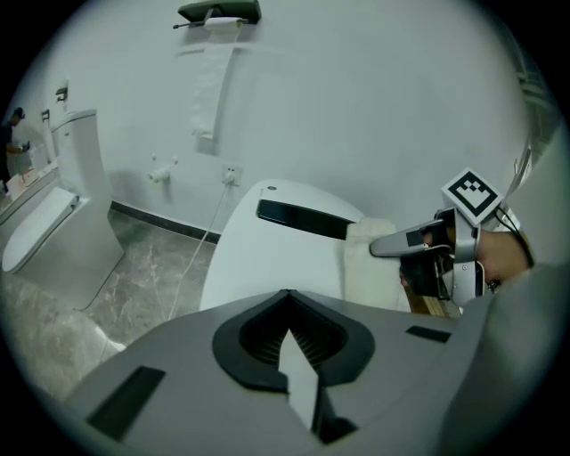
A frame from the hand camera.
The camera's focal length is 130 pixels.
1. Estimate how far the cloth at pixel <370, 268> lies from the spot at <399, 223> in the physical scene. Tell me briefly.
Looks like 0.672 metres.
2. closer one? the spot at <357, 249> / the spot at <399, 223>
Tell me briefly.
The spot at <357, 249>, it seems.
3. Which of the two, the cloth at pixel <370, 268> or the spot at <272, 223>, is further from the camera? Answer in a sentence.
The spot at <272, 223> is the more distant one.
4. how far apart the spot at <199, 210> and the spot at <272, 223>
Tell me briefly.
About 0.577 metres apart.
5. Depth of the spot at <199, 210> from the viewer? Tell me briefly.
Roughly 0.629 metres.
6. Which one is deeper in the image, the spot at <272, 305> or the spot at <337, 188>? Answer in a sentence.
The spot at <337, 188>, it's more distant.
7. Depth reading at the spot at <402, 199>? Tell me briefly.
0.533 metres from the camera.
